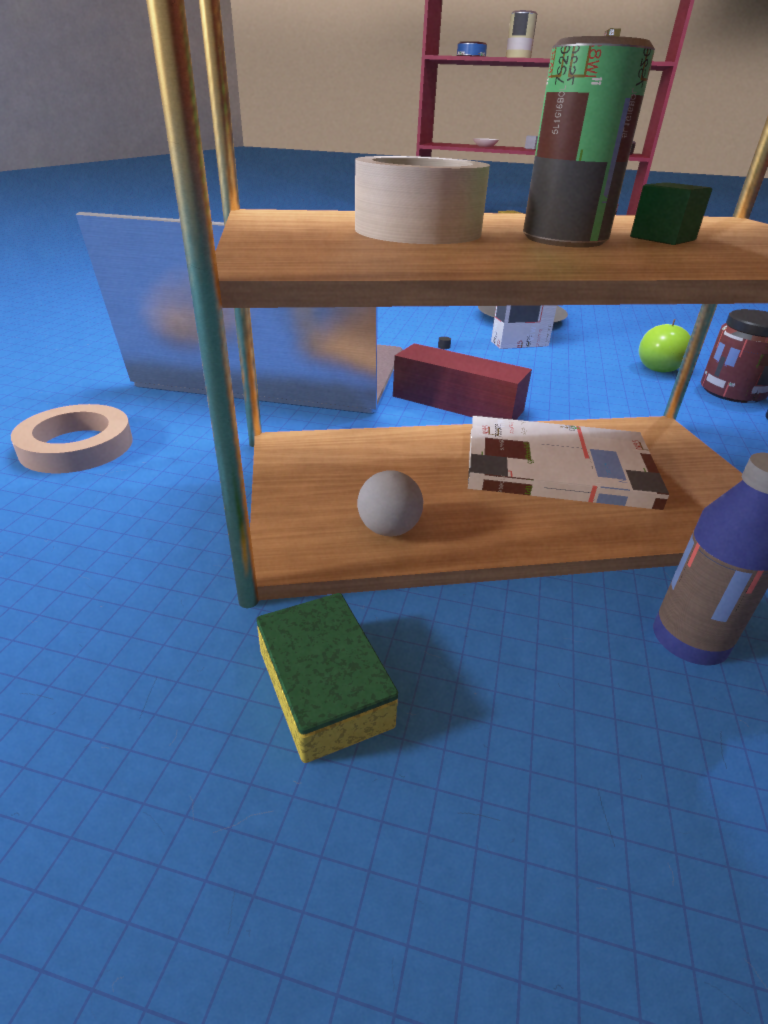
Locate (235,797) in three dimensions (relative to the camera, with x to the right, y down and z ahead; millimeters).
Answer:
(-84, 162, 325)

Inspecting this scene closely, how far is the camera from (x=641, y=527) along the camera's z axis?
52.7cm

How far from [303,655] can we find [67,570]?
0.790 feet

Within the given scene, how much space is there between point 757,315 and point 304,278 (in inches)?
28.76

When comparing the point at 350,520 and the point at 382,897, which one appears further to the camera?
the point at 350,520

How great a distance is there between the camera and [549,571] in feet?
1.59

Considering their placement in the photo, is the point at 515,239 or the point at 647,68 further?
the point at 515,239

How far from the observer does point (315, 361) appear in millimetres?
695

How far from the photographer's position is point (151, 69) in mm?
3577

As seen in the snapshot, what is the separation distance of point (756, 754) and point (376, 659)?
0.24 meters

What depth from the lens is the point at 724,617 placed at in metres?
0.39

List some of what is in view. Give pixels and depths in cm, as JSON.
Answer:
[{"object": "block", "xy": [460, 382], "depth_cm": 71.9}]

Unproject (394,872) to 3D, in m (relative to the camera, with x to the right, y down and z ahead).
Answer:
(0.005, 0.186, 0.296)

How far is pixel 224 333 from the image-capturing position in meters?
0.33

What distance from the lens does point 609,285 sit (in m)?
0.35

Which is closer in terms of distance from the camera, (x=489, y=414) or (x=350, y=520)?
(x=350, y=520)

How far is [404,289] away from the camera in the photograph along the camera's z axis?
0.33 m

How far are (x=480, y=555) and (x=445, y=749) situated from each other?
0.18 m
